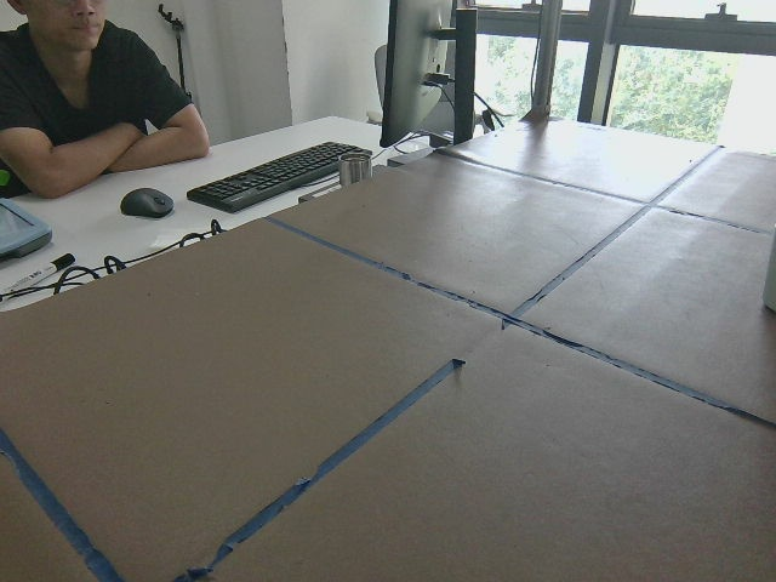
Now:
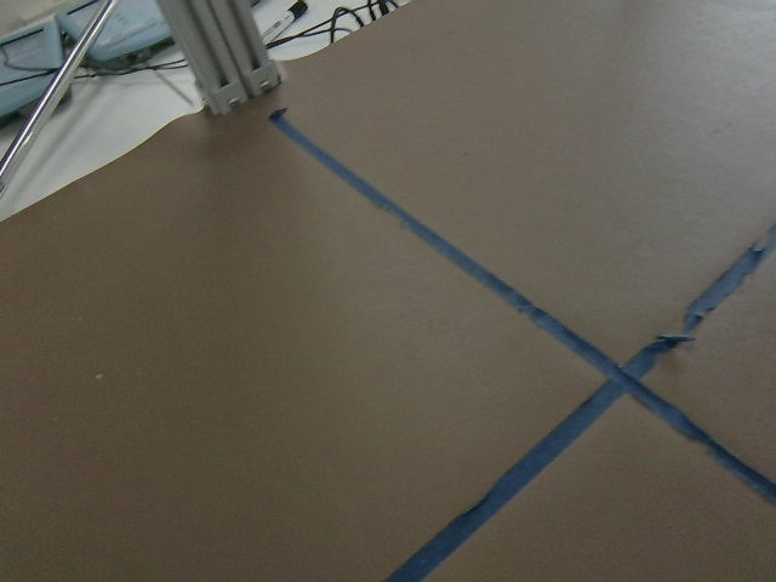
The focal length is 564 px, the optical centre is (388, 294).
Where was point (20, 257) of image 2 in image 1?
out of view
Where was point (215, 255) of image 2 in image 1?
out of view
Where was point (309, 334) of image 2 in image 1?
out of view
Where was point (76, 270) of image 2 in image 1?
out of view
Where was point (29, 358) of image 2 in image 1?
out of view
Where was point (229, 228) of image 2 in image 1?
out of view
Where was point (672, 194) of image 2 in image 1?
[325, 416]
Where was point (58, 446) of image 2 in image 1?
out of view
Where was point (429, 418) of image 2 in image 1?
out of view
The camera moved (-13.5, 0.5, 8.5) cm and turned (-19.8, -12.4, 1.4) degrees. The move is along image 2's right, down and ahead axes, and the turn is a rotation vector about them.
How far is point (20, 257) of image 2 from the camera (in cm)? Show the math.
Match in image 1: out of view, so can't triangulate
Depth by eye ~ 44.1 cm
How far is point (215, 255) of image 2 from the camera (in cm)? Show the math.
Match in image 1: out of view, so can't triangulate
Depth by eye ~ 40.4 cm
